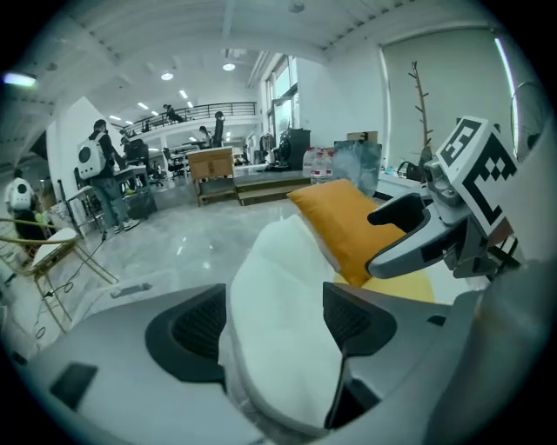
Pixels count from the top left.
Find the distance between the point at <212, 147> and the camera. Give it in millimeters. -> Roughly 1911 millimeters.
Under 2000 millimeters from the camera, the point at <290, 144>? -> Nope
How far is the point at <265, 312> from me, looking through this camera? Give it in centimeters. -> About 27.6 centimeters.
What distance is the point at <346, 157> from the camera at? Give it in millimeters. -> It's about 1632 millimeters away.
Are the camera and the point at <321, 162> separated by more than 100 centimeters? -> Yep
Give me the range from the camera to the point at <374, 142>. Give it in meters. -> It's roughly 1.434 meters from the lens.
